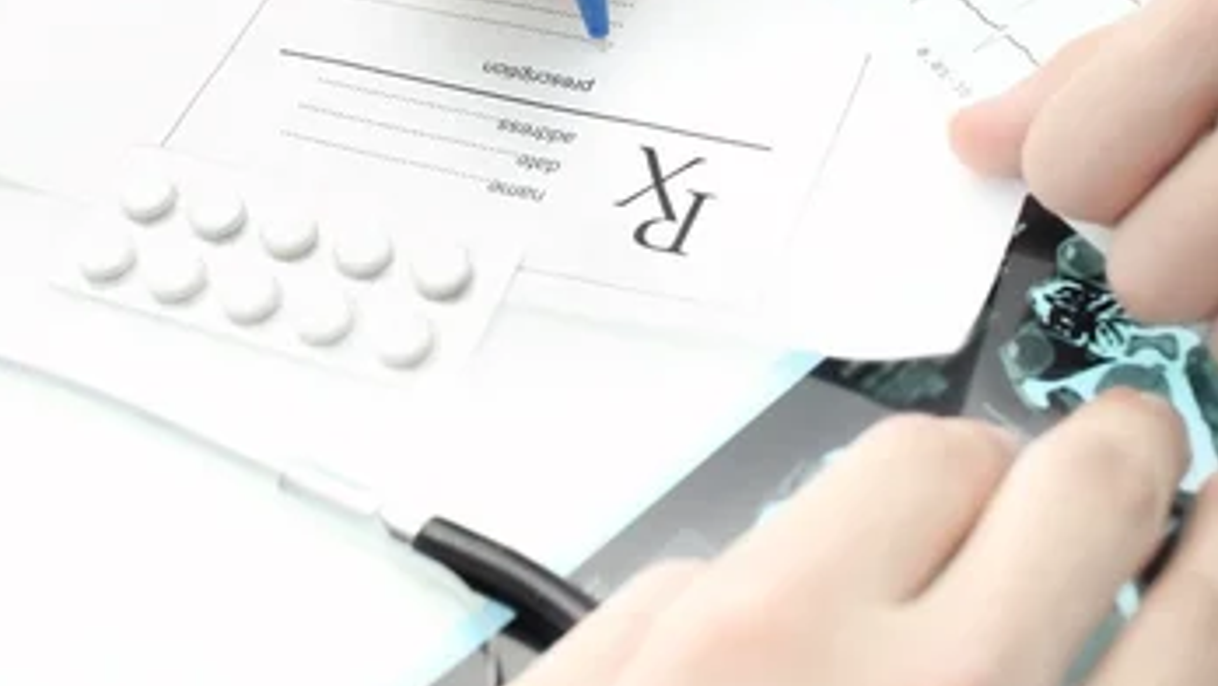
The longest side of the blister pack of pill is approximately 8 cm.
